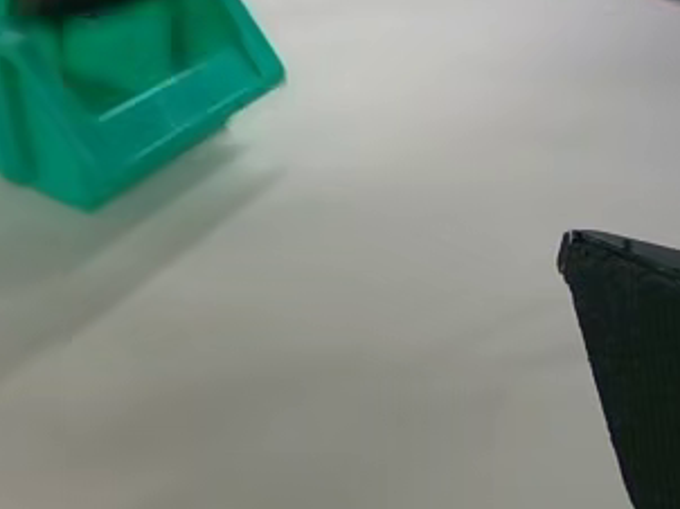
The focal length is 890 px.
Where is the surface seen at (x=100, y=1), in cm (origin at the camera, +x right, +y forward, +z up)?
(-8.0, 28.6, 8.5)

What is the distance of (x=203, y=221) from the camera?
375mm

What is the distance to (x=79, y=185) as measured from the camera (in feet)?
1.215

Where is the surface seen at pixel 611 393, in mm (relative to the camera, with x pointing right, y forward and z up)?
(27, 97, -14)

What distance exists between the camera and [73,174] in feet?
1.211

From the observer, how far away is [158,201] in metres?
0.388

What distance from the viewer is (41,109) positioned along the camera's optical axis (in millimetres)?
362

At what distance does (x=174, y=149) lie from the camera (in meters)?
0.401

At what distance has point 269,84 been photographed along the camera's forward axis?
431 millimetres

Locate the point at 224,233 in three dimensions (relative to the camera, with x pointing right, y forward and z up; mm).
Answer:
(-49, 369, 9)

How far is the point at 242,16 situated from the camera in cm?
42.7

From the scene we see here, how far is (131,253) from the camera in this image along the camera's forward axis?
35.4 cm
